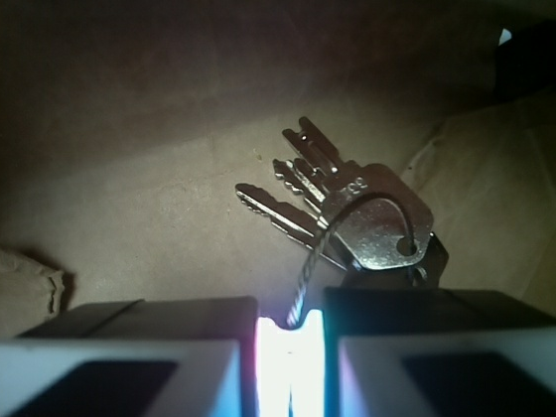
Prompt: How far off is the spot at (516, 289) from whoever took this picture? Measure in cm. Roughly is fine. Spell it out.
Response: nine centimetres

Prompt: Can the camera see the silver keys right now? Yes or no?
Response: yes

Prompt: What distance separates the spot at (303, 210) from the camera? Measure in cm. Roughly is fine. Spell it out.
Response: ten centimetres

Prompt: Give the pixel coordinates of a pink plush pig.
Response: can't see any pink plush pig

